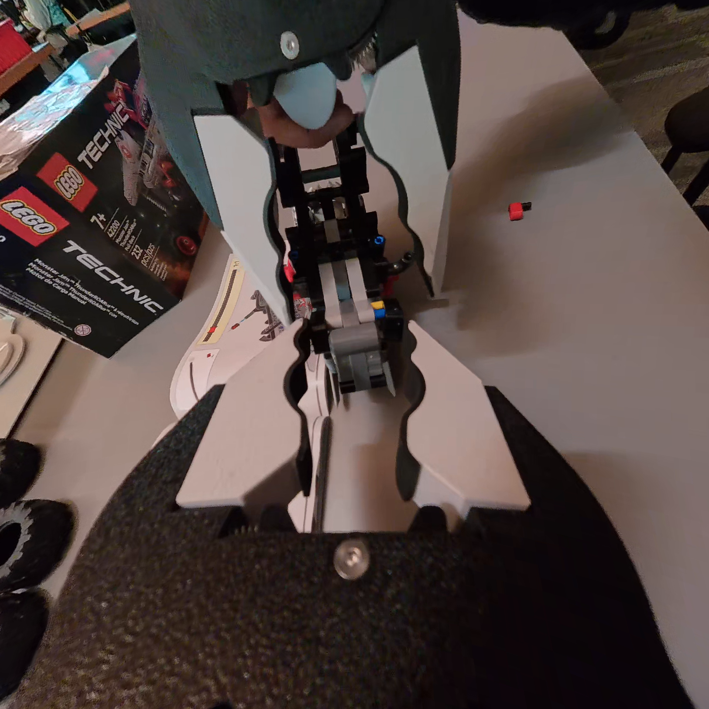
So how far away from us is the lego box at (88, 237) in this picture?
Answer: The lego box at (88, 237) sits about 23.4 cm away.
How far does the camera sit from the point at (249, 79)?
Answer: Estimated at 10.2 cm.
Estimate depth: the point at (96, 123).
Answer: I'd estimate 24.6 cm.
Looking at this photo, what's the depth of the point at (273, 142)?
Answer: Approximately 12.5 cm.
